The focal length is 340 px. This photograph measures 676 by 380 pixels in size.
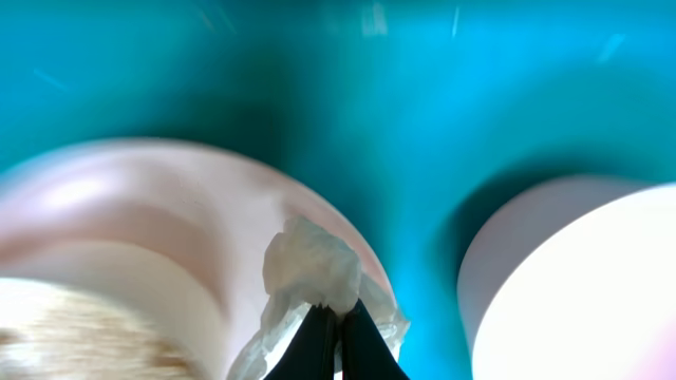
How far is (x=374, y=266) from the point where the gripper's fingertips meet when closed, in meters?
0.07

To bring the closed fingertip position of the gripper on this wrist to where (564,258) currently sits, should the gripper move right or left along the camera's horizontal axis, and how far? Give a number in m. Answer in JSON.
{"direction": "right", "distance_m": 0.080}

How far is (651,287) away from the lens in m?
0.13

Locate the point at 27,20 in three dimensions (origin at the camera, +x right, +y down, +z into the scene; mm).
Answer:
(-113, -62, 123)

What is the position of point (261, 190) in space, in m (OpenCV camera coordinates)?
(-0.033, 0.000, 0.144)

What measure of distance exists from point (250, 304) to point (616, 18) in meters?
0.19

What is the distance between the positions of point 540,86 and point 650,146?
0.06m

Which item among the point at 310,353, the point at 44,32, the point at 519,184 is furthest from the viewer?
the point at 519,184

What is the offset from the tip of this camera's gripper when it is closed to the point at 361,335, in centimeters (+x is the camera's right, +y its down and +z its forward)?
(0.6, -0.4, -2.6)

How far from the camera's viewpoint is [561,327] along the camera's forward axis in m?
0.14

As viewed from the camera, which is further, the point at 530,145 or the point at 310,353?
the point at 530,145

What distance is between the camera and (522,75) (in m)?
0.14

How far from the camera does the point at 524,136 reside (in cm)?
15.0

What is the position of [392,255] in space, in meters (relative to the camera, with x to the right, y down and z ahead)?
(0.026, 0.031, 0.166)

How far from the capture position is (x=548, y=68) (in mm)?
141

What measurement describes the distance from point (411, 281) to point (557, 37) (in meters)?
0.12

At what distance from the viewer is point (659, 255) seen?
0.12 meters

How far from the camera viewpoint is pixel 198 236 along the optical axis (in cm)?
15.1

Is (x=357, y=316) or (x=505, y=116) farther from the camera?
(x=505, y=116)

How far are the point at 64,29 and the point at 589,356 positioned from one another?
244 mm

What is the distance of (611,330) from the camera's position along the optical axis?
0.14m

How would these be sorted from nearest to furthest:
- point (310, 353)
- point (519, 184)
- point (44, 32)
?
1. point (310, 353)
2. point (44, 32)
3. point (519, 184)

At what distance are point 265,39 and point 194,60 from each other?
29 mm

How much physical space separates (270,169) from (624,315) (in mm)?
156

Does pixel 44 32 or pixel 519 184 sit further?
pixel 519 184

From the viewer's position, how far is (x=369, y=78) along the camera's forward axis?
0.14 metres

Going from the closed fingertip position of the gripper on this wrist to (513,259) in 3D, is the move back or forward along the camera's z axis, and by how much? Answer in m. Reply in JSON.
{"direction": "forward", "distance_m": 0.023}
